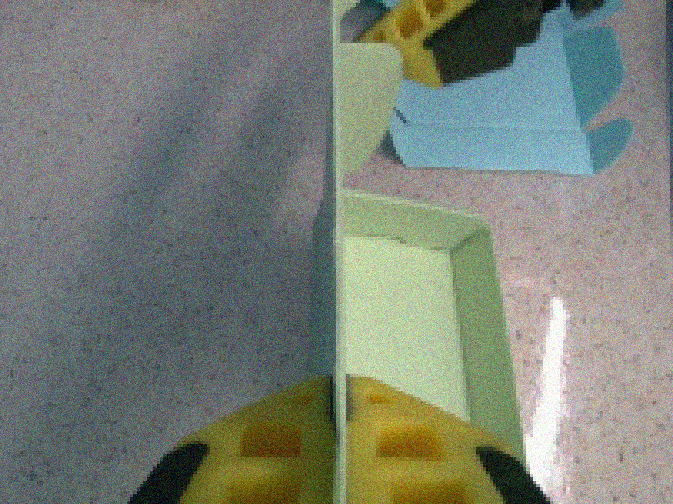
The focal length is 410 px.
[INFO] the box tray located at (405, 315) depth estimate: 25 cm
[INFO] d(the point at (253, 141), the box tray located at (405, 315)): 18 cm
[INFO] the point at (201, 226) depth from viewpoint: 29 cm
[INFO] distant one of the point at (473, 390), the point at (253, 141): the point at (253, 141)
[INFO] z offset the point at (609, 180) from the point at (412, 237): 5 cm
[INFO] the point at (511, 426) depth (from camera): 21 cm
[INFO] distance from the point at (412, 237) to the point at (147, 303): 18 cm
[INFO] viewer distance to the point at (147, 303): 27 cm
